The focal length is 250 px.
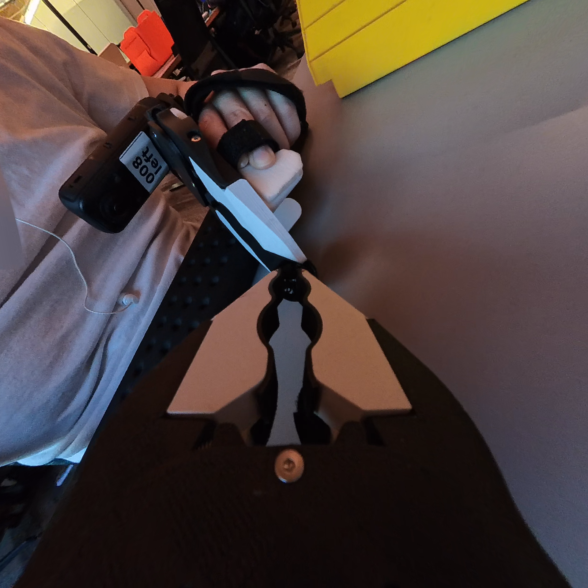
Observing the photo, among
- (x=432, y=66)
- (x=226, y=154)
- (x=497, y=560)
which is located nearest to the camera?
(x=497, y=560)

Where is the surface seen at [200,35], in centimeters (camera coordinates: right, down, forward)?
(-70.1, -192.7, 184.2)

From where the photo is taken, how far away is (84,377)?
0.227m

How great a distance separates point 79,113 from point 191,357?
14.50 inches

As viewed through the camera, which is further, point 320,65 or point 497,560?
point 320,65

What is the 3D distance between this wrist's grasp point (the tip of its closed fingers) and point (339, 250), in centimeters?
5.8

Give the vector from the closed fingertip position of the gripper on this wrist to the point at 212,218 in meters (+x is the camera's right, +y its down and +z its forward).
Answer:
(-0.090, -0.072, 0.124)

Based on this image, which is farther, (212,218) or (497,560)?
(212,218)

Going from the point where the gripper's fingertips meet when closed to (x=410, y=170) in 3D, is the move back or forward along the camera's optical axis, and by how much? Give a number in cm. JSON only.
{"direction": "forward", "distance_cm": 4.1}

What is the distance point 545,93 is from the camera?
0.166 metres

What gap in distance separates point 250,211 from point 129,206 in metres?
0.124

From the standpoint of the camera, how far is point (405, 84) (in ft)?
0.823

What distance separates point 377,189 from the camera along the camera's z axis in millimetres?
203

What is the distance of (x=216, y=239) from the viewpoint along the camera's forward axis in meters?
0.250

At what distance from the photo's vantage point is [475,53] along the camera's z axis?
0.723ft

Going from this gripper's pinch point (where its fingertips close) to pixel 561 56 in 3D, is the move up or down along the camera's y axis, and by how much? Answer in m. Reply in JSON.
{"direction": "up", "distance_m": 0.153}

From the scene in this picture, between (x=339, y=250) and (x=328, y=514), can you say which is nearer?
(x=328, y=514)

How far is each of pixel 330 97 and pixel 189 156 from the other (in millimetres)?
256

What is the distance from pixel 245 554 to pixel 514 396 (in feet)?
0.399

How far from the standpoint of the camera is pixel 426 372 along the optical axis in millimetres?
75

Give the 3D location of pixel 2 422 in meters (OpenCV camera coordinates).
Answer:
(-0.229, 0.101, 0.194)

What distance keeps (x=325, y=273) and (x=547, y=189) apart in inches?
5.31

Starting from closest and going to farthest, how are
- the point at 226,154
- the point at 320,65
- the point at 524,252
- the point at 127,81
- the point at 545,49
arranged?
1. the point at 524,252
2. the point at 226,154
3. the point at 545,49
4. the point at 320,65
5. the point at 127,81

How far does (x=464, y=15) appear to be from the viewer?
0.741 ft

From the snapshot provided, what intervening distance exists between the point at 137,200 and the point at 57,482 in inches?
80.87

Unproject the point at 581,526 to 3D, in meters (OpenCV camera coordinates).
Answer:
(0.096, 0.078, 0.083)

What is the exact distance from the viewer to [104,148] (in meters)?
0.184
